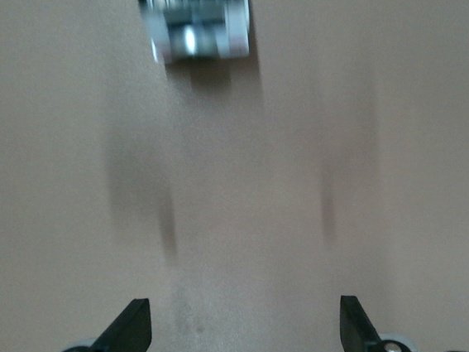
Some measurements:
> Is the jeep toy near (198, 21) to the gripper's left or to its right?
Confirmed: left.
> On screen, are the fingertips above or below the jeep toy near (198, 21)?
In the camera image, the fingertips are below the jeep toy near (198, 21).
